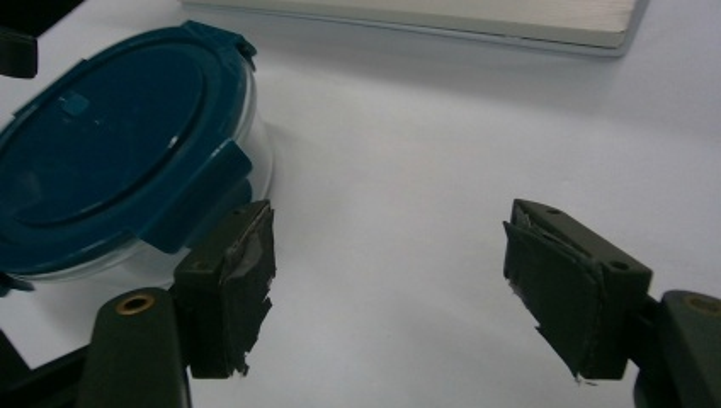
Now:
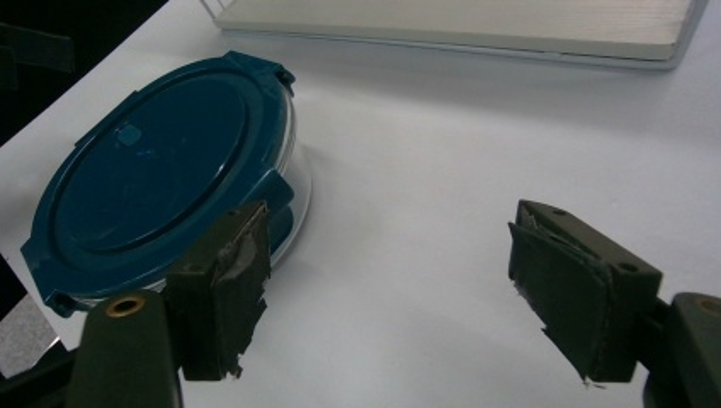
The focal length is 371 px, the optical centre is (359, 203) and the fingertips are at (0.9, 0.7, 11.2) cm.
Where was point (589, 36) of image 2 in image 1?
[547, 21]
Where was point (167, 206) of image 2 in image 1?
[116, 177]
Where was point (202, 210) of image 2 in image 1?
[154, 182]
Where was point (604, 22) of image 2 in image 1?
[561, 9]
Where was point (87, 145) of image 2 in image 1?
[29, 114]
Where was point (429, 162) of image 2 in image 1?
[393, 141]
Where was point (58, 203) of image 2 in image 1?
out of view
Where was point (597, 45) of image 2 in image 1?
[554, 30]
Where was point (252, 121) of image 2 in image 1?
[209, 92]
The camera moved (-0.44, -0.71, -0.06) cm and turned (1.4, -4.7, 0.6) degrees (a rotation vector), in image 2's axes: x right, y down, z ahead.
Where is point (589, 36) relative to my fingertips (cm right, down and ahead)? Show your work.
Same point in image 1: (547, 21)
Lens distortion: small
With the camera's turn undone = (547, 21) rotated by (-1.4, 4.7, -0.6) degrees = (582, 22)
Shift in y = 22 - 36 = -14 px
Pixels from centre = 22 - 203 = -181 px
Depth = (focal length × move down - pixels from centre × move ahead) / shift = (371 × (-0.71) - (-181) × (-0.06)) / (-14) = (-263.41 - 10.86) / (-14) = -274.27 / (-14) = 19.6 cm
Right of the camera ≈ 12.3 cm
Down from the camera ≈ -8.9 cm
Offset = (right, down, depth) - fingertips = (12.3, -8.9, 19.6) - (0.9, 0.7, 11.2) = (11.4, -9.6, 8.4) cm
Is that point where the fingertips would close? no
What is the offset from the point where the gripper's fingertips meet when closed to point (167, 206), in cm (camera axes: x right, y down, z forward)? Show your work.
Same point in image 1: (116, 177)
Lens distortion: small
With the camera's turn undone = (116, 177) rotated by (-1.4, 4.7, -0.6) degrees = (157, 189)
Shift in y = 189 - 206 = -17 px
Pixels from centre = 189 - 203 = -14 px
Depth = (focal length × move down - pixels from centre × move ahead) / shift = (371 × (-0.71) - (-14) × (-0.06)) / (-17) = (-263.41 - 0.84) / (-17) = -264.25 / (-17) = 15.5 cm
Right of the camera = (x - centre x) × depth / focal length = (167 - 359) × 15.5 / 371 = -8.0 cm
Down from the camera = (y - centre y) × depth / focal length = (206 - 203) × 15.5 / 371 = 0.1 cm
Offset = (right, down, depth) - fingertips = (-8.0, 0.1, 15.5) - (0.9, 0.7, 11.2) = (-8.9, -0.6, 4.3) cm
Is that point where the fingertips would close? no
